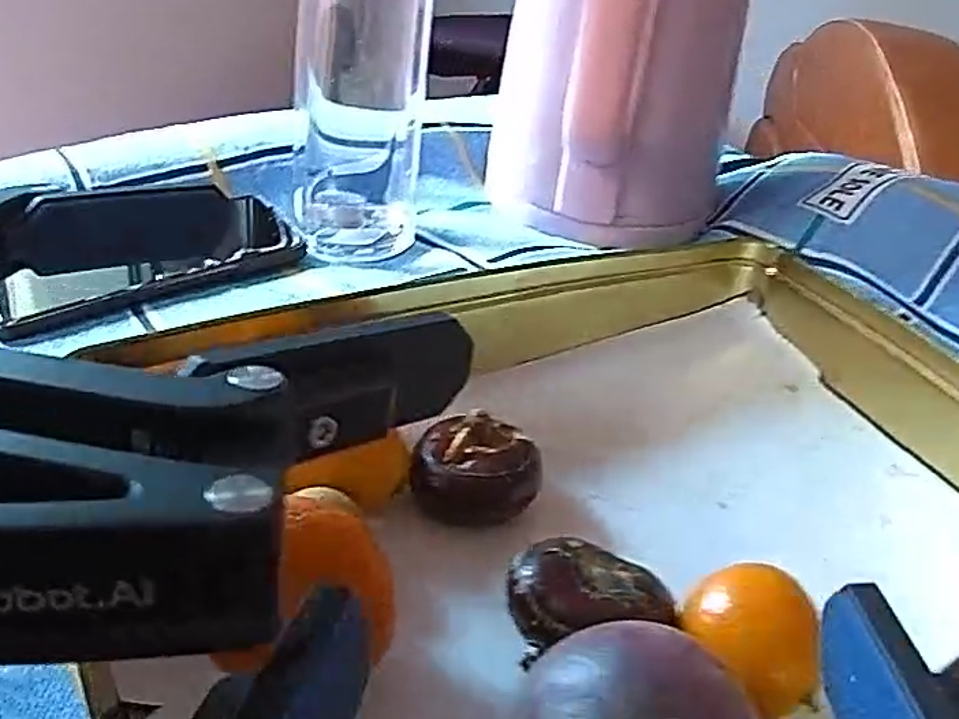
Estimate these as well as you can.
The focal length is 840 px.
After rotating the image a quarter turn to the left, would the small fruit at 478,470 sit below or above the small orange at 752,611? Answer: Below
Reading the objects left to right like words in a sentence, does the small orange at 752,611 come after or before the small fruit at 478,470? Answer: After
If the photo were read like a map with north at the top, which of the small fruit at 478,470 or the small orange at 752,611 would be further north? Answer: The small fruit
